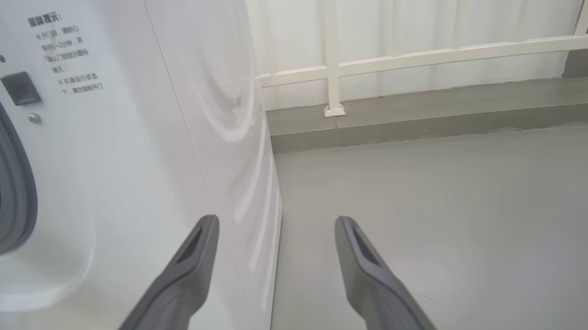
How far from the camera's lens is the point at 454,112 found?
0.96 metres

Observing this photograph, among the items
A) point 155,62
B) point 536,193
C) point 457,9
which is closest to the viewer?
point 155,62

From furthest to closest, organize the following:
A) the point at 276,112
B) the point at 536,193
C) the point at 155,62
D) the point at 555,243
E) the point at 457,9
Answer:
the point at 276,112 → the point at 457,9 → the point at 536,193 → the point at 555,243 → the point at 155,62

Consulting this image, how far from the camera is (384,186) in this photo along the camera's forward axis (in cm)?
78.0

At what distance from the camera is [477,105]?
0.97 meters

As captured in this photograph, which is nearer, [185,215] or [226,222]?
[185,215]

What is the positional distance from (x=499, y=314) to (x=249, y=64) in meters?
0.55

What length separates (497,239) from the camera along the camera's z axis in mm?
588

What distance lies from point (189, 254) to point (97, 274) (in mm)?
253

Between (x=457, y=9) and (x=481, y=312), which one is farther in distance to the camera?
(x=457, y=9)

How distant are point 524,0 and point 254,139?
92.1 cm

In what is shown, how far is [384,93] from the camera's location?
113.9 centimetres

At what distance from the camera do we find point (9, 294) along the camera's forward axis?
0.32 metres

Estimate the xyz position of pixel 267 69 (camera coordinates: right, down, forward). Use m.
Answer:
(-0.091, -0.319, 1.001)

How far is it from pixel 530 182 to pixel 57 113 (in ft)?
2.91

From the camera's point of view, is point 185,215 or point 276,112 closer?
point 185,215

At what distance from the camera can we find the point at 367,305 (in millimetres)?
80

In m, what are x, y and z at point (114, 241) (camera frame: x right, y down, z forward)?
(-0.152, 0.065, 0.235)

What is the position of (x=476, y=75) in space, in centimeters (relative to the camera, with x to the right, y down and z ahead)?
(63.6, -31.2, 109.2)

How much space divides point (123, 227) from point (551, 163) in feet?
3.10

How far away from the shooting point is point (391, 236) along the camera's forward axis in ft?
2.06

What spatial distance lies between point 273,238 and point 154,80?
0.44m

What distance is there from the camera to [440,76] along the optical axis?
109.8cm
